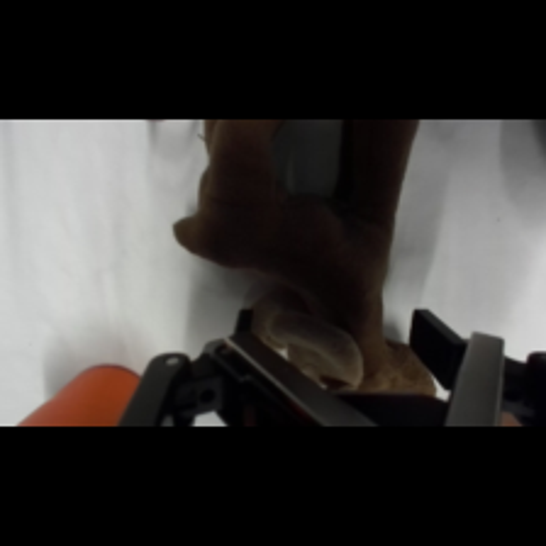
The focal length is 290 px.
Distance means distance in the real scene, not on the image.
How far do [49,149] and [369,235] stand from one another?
0.182 meters

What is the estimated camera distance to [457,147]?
181 millimetres

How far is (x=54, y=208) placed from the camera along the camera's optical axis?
0.177 meters

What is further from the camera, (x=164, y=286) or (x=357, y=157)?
(x=164, y=286)

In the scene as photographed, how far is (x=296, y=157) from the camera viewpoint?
0.177 meters

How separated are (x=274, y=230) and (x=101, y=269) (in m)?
0.123

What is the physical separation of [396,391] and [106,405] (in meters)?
0.174

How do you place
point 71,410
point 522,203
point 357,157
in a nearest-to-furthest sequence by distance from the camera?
point 357,157, point 71,410, point 522,203

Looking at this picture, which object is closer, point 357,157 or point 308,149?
point 357,157

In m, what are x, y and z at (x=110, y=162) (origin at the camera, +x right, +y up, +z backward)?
(-0.095, 0.067, -0.171)

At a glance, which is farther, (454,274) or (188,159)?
(454,274)

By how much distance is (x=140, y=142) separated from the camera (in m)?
0.169

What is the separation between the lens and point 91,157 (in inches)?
6.67

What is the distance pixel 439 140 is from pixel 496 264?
0.096 m

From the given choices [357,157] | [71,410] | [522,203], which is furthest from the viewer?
[522,203]

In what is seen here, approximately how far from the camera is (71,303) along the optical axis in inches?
7.65

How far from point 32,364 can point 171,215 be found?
0.147 meters

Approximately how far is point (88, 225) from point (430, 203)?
0.705 feet

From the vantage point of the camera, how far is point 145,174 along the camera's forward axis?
0.570 ft

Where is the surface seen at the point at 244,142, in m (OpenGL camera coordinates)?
(-0.013, 0.058, -0.127)

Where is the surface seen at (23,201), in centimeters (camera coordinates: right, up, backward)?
(-14.9, 4.5, -17.5)

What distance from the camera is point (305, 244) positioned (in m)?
0.139

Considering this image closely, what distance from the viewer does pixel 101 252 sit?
0.186m
